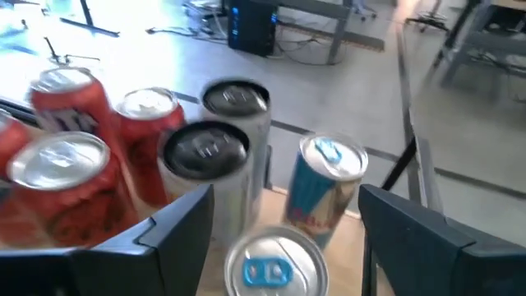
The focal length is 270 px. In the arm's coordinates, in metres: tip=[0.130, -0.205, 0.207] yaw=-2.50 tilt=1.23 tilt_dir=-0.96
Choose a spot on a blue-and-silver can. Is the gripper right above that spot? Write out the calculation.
Blue-and-silver can: pixel (329, 168)
Going straight down, the gripper lands at: (278, 258)
Offset right in the picture ≈ 0.038 m
Offset up in the picture ≈ 0.065 m
Picture right, in the arm's axes = (cos(yaw), sin(yaw)) = (cos(-2.50), sin(-2.50)) = (-0.801, -0.598)
Picture up, in the arm's axes = (-sin(yaw), cos(yaw)) = (0.598, -0.801)
Move = offset right · picture right + offset up · picture up = 0.038 · (-0.801, -0.598) + 0.065 · (0.598, -0.801) = (0.008, -0.075) m
New position = tip + move = (0.130, -0.205) + (0.008, -0.075) = (0.138, -0.280) m
Length of the move = √(0.008² + (-0.075)²) = 0.075 m
Lined up (within 0.02 m)? 0.075 ≥ 0.02, so no
